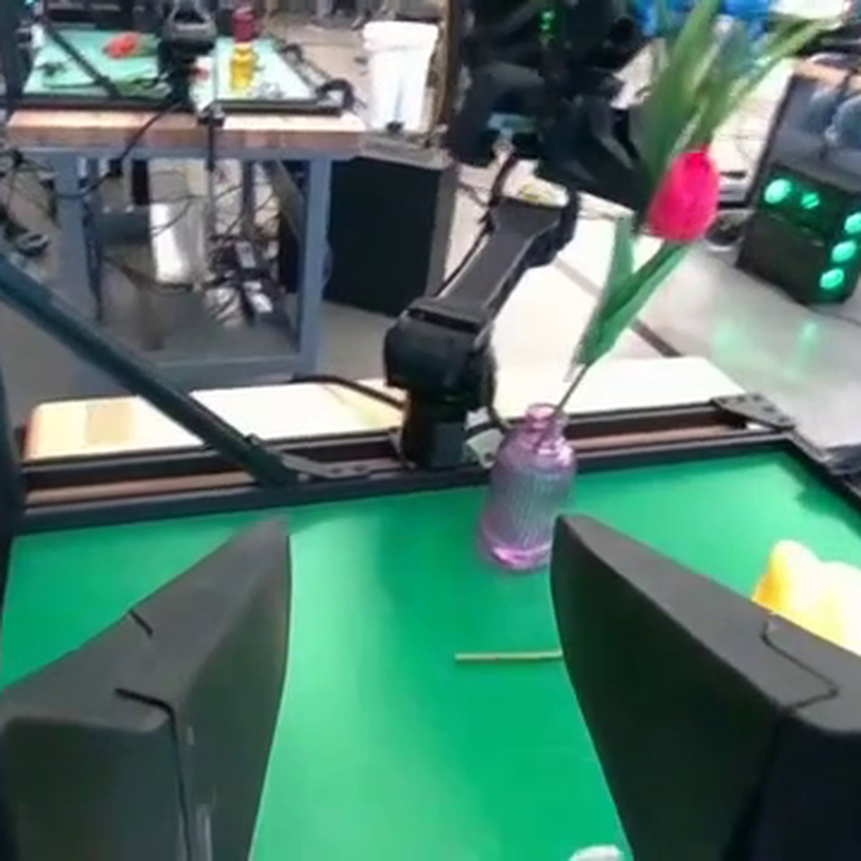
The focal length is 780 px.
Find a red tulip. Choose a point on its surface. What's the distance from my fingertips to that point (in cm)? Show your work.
Where the fingertips would meet: at (419, 558), depth ≈ 10.9 cm
Red tulip: at (685, 206), depth ≈ 47.2 cm
Ahead = object depth − fingertip depth = 47.2 − 10.9 = 36.3 cm
Right of the fingertips ≈ 19.9 cm
Down from the fingertips ≈ -15.3 cm
Straight-line distance = √(ahead² + right² + down²) = √(36.3² + 19.9² + (-15.3)²) = 44.1 cm
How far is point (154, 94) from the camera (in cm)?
175.1
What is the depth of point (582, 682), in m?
0.096
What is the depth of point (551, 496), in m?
0.568
